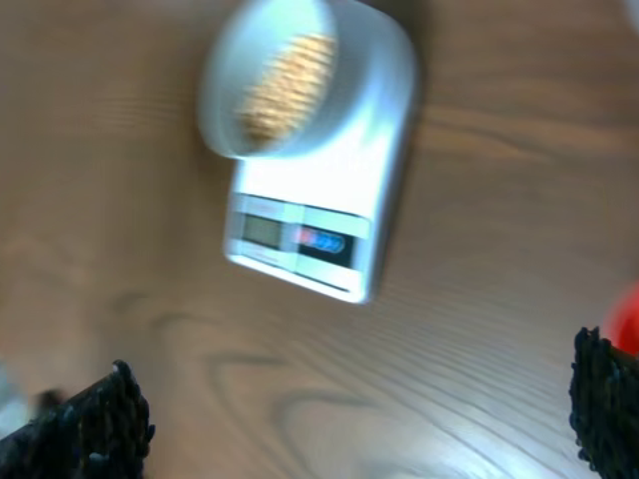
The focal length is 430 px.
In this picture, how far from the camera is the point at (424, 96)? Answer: 30.6 centimetres
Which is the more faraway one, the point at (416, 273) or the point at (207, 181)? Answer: The point at (207, 181)
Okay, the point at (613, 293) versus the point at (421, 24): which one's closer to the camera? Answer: The point at (613, 293)
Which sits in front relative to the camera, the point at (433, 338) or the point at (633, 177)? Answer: The point at (633, 177)
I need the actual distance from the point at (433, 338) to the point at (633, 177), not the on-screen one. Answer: 14.6 centimetres
